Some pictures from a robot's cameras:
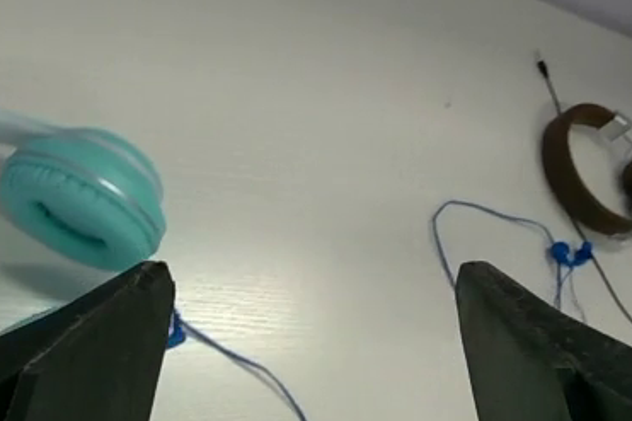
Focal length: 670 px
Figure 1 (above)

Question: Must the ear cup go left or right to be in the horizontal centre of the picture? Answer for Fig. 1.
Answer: right

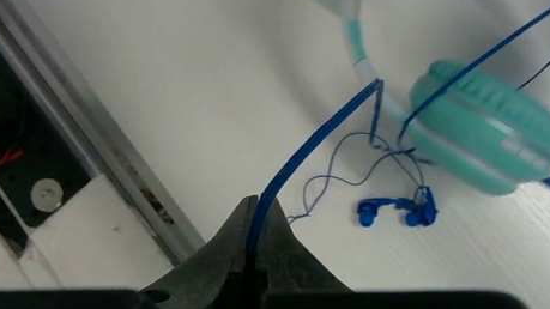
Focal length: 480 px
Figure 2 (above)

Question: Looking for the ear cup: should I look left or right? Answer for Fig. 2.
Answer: right

